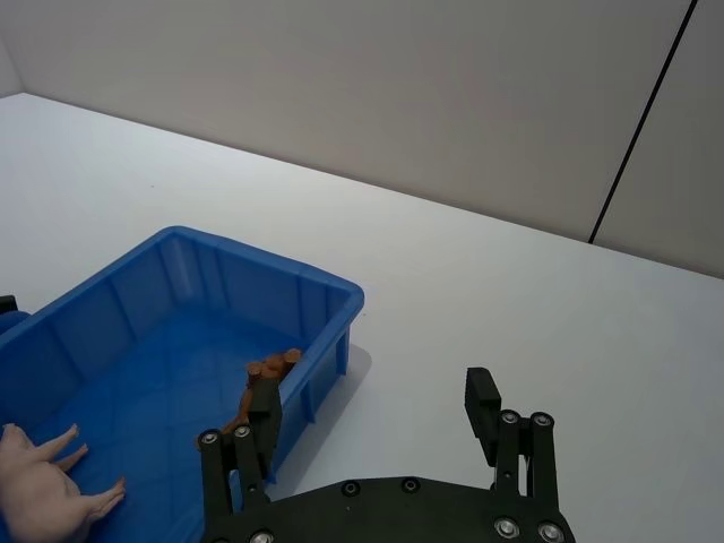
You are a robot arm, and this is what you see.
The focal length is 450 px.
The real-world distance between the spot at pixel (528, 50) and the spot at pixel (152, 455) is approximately 463 millimetres.
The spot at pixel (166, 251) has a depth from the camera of 356 millimetres.
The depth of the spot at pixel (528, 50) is 422 millimetres.
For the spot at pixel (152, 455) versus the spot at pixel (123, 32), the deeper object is the spot at pixel (123, 32).
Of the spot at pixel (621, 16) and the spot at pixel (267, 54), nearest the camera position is the spot at pixel (621, 16).
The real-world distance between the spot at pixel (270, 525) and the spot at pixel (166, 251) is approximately 293 millimetres.
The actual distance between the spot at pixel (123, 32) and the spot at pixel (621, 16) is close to 619 millimetres.
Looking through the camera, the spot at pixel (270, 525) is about 108 millimetres away.
